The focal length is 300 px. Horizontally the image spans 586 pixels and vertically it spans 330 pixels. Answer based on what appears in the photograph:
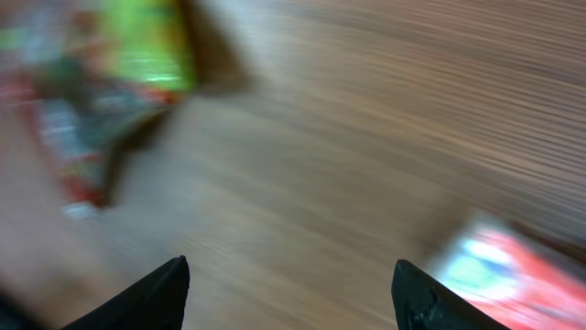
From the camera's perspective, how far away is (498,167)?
163 millimetres

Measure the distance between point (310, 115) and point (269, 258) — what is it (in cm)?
11.3

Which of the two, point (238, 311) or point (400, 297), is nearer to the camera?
point (400, 297)

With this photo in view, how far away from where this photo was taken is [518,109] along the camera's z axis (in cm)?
15.4

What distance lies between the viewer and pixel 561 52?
14.4 cm

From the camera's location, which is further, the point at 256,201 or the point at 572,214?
the point at 256,201

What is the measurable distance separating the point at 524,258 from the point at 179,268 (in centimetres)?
18.5

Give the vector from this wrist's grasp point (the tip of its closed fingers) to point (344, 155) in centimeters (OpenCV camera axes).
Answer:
(3.5, -4.0, 9.6)

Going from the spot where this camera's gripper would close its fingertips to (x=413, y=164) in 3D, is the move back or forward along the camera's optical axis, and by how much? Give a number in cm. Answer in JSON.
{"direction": "forward", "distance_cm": 8.3}

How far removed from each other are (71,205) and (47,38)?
15.9 cm

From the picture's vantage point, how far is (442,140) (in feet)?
0.56

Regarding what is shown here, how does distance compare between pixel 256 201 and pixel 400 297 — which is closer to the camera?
pixel 400 297

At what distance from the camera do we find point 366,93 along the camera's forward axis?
0.18 metres

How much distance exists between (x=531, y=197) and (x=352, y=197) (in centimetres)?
9.7

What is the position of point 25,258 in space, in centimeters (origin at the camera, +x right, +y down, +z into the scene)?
(-31.6, 11.2, 35.1)

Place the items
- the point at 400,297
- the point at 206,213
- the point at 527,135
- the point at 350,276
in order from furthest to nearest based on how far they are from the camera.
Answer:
the point at 206,213 → the point at 350,276 → the point at 527,135 → the point at 400,297

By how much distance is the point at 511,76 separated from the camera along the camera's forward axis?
0.500ft

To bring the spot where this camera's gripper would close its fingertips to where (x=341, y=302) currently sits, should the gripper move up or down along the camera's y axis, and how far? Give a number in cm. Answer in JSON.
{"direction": "down", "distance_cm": 6.5}

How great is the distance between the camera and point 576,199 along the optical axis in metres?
0.15

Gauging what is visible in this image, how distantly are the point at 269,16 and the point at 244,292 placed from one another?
8.20 inches

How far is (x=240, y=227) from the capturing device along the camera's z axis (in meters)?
0.23

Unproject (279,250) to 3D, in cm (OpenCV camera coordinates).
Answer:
(-0.8, 6.5, 22.2)

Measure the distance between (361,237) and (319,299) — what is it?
61 mm

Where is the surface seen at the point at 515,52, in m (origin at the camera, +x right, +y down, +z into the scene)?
(0.115, -0.057, 0.150)

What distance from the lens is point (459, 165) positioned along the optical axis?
0.17 metres

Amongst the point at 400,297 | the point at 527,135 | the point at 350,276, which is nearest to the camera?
the point at 400,297

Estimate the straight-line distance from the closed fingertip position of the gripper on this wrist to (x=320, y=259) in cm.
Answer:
12.4
